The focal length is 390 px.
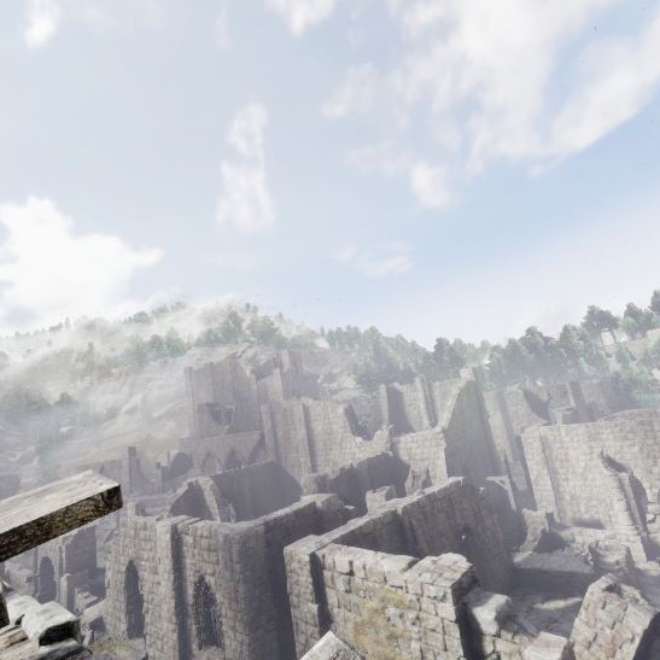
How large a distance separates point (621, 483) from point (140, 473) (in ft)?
170

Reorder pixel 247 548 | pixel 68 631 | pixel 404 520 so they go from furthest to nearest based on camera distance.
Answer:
pixel 404 520 > pixel 247 548 > pixel 68 631

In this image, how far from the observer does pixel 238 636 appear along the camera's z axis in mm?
13606

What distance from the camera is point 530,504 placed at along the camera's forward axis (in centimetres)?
3576

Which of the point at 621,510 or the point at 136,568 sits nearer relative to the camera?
the point at 136,568

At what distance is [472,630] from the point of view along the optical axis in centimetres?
844

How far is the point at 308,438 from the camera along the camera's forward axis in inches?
1514

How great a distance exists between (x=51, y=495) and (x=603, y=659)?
14.6 m

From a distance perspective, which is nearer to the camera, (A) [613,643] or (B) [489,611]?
(B) [489,611]

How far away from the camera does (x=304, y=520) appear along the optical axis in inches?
670

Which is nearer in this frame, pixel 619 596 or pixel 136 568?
pixel 619 596

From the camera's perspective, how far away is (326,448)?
37316mm

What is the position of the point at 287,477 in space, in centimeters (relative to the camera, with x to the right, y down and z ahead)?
(-458, 1585, 4028)

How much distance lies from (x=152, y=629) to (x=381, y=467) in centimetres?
1880

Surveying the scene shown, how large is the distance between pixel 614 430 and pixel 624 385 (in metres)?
46.3

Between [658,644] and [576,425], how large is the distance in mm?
18970

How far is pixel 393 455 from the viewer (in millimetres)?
32639

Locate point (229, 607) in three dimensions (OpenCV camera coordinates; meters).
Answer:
(-3.76, 10.42, 13.99)

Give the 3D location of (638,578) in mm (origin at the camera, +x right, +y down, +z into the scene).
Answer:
(14968, 12268, 19471)

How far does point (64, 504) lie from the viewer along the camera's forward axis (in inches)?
85.5

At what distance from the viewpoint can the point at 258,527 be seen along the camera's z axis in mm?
14799

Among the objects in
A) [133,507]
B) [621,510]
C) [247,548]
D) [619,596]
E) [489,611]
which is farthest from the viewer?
[133,507]

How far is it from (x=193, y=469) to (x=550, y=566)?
4048cm
